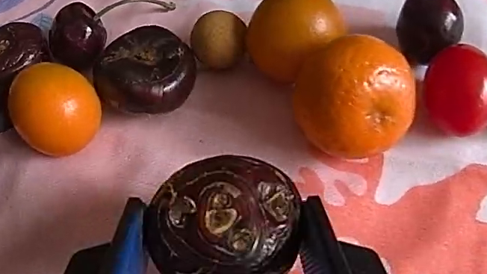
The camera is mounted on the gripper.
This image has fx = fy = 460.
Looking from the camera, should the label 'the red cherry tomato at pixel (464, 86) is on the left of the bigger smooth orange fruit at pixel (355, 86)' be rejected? yes
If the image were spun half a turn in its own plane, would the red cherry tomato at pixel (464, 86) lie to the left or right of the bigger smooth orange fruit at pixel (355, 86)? left
